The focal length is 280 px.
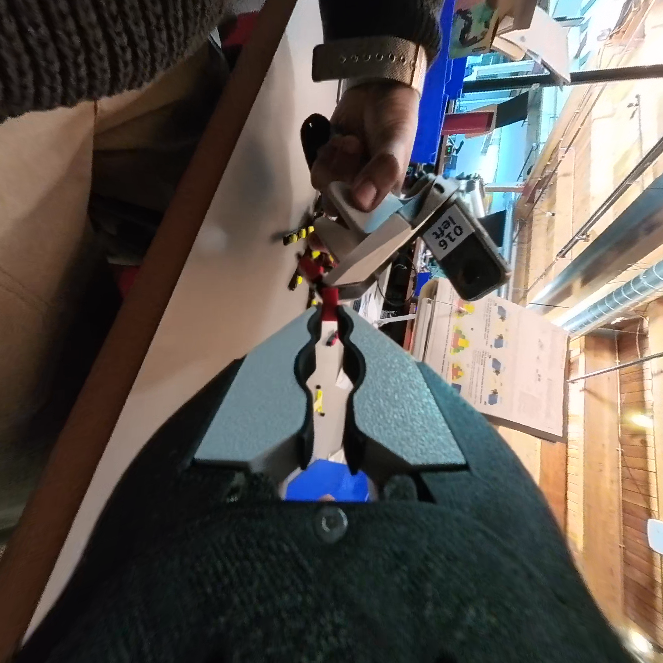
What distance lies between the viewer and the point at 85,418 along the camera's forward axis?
0.451 feet

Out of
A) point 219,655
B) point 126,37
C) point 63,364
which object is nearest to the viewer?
point 219,655

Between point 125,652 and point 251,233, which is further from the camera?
point 251,233

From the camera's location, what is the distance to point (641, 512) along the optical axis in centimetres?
307.6

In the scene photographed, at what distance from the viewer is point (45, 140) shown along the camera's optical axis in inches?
5.36

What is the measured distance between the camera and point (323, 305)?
0.462ft

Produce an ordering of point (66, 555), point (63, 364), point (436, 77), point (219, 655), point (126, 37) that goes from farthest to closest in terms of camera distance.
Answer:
1. point (436, 77)
2. point (63, 364)
3. point (66, 555)
4. point (126, 37)
5. point (219, 655)

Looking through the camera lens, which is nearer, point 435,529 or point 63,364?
point 435,529

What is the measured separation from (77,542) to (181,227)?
0.164 m

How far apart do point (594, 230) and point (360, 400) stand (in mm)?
6262

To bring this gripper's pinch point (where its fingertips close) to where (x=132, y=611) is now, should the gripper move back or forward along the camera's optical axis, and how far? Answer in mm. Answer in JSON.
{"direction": "back", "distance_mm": 112}

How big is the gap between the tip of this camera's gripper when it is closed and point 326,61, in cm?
17.6

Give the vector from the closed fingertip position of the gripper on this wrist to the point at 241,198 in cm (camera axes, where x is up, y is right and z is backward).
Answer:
(7.7, -6.2, -4.0)

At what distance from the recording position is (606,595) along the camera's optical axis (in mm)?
3226

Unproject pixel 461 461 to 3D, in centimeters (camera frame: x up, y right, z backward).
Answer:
(-3.0, 3.0, -6.4)

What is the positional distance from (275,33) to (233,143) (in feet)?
0.342

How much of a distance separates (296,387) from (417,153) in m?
0.653

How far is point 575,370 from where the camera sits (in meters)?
4.175

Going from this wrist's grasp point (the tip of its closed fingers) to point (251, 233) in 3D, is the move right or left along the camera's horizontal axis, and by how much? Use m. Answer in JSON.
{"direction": "left", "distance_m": 0.060}

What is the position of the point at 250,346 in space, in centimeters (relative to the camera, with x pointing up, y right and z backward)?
(-1.3, -6.7, -23.1)

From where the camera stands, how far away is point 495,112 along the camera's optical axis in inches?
93.74

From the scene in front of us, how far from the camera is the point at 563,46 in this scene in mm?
1125

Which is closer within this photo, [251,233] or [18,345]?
[18,345]

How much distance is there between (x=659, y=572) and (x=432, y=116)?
473.8 centimetres

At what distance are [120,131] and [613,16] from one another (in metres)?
7.159

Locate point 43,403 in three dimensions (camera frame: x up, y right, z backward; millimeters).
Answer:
(-43, -172, -166)

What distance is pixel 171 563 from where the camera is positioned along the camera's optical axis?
0.147 feet
